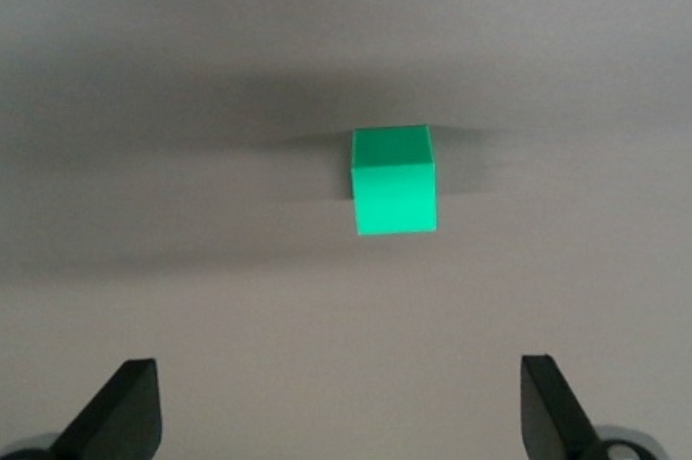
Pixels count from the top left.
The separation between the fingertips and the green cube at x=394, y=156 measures 10.4 centimeters.
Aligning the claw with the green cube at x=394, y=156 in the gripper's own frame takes 1.7 centimeters right and 4.4 centimeters up.
